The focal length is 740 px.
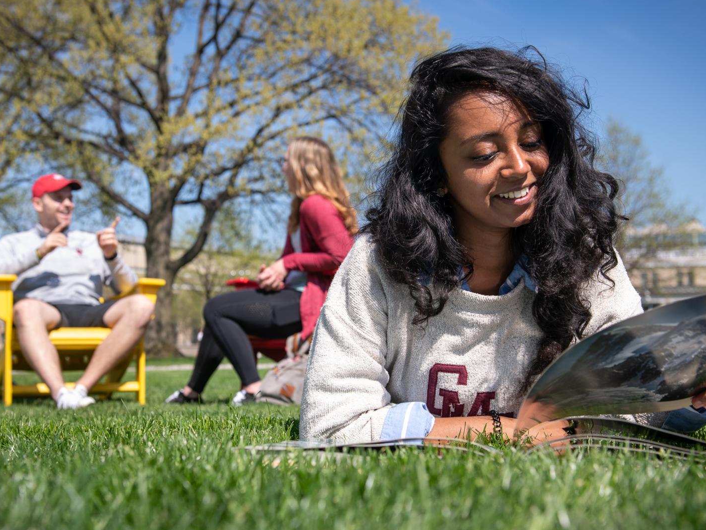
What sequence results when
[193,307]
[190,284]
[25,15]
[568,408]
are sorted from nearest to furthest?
[568,408] → [25,15] → [190,284] → [193,307]

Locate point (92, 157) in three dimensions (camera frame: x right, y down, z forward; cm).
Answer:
(-650, -267, 1821)

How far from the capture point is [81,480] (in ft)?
4.88

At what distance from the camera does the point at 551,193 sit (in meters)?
2.53

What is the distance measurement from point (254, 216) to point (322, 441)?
1821cm

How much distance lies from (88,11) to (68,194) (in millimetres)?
13771

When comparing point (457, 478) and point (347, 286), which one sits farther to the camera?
point (347, 286)

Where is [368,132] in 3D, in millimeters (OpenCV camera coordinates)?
(371, -3265, 18317)

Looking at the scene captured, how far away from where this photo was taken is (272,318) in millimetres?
5642

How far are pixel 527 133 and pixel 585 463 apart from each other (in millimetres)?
1137

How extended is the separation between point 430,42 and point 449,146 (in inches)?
708

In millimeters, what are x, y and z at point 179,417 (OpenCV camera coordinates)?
(-814, 716, 3427)

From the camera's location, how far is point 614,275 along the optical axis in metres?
2.64

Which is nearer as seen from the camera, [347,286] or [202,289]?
[347,286]

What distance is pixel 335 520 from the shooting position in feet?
4.11

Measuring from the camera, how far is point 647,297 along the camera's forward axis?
46.6 metres

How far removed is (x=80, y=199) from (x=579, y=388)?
2010 cm

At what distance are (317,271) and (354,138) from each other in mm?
13015

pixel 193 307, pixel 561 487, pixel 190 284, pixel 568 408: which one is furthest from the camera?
pixel 193 307

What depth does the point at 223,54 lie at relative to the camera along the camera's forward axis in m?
19.6

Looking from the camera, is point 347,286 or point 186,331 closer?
point 347,286

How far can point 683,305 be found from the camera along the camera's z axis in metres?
1.82

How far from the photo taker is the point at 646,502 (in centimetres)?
137
